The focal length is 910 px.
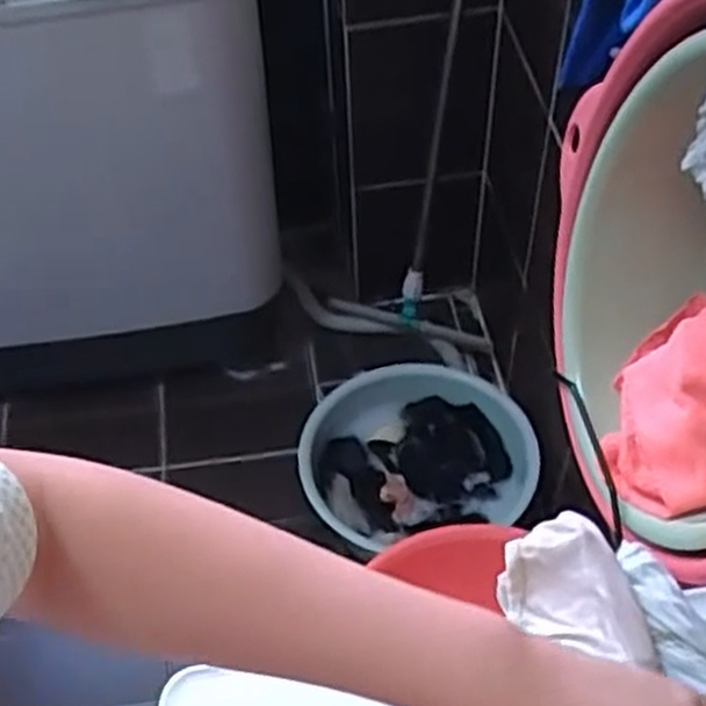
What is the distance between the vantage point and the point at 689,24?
0.603 meters

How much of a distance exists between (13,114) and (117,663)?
3.018ft

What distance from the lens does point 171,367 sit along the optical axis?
1.743 meters

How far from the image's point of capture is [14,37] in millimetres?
1291

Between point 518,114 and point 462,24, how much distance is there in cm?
20.7

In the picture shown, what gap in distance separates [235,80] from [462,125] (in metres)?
0.470

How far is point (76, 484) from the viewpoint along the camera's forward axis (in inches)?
14.01

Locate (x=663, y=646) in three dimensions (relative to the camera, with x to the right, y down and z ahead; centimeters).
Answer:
(17.2, 16.3, 49.2)

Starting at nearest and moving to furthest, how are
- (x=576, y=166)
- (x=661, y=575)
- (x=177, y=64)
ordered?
1. (x=661, y=575)
2. (x=576, y=166)
3. (x=177, y=64)

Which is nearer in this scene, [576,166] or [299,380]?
[576,166]

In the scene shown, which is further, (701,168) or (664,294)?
(664,294)

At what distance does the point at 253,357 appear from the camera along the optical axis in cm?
186.3

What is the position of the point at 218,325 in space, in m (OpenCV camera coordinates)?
(-0.244, -0.043, 1.672)

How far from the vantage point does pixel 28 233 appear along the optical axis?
175.2 centimetres

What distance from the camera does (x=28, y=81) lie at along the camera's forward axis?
1396mm

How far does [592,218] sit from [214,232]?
1182 mm

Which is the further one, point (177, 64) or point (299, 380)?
point (299, 380)

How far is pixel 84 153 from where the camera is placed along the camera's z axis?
157.3 cm

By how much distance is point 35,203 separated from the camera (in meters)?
1.686

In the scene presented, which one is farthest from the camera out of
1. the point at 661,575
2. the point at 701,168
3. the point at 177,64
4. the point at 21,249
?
the point at 21,249

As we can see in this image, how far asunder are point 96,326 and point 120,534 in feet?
5.530

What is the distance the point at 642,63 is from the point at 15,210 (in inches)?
51.74

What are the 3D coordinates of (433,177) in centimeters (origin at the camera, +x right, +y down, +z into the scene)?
(14.7, -31.5, 175.6)
